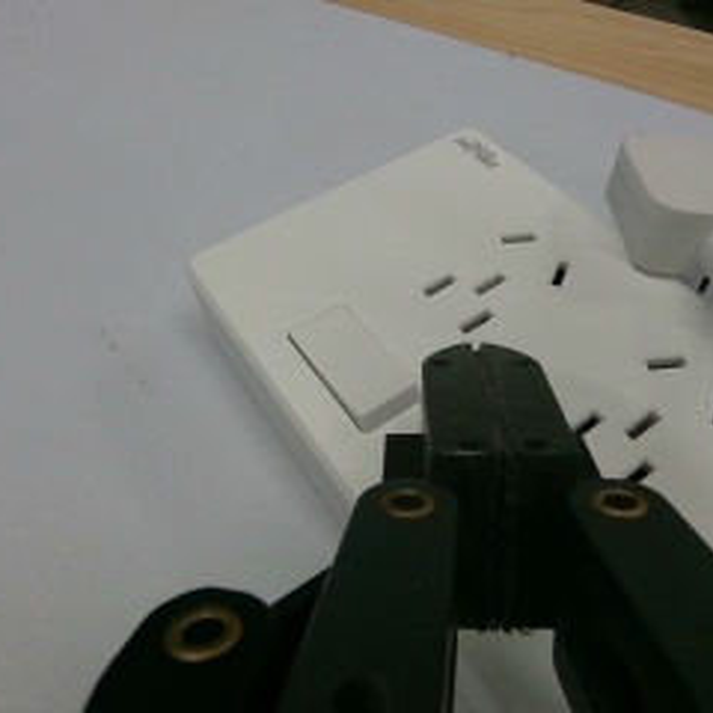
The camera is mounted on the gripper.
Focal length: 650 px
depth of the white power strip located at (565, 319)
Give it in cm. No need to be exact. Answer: 13
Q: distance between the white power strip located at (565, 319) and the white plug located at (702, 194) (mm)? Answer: 38
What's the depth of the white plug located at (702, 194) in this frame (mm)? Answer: 133
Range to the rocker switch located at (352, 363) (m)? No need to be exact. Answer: 0.13
